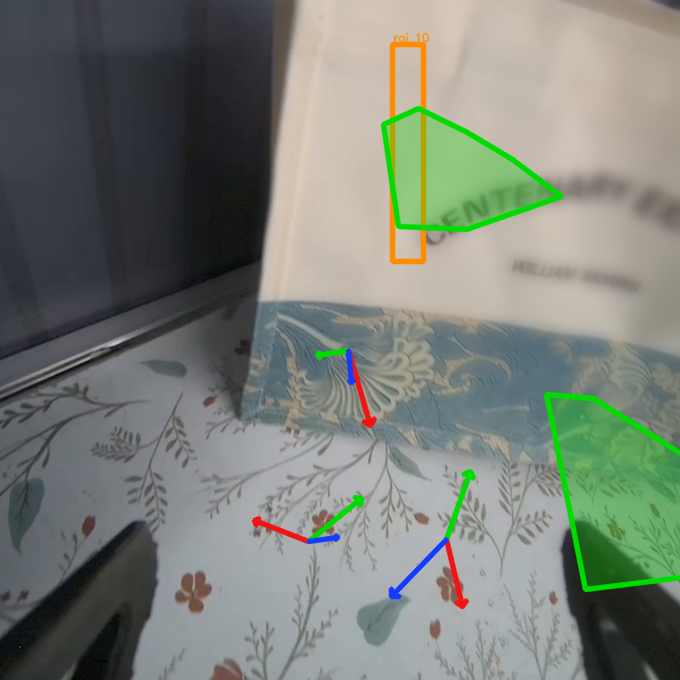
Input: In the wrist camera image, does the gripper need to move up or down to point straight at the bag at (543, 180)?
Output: up
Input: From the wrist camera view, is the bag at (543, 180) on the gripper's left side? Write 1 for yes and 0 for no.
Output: 0
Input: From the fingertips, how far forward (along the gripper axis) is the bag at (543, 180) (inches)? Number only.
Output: 4.1
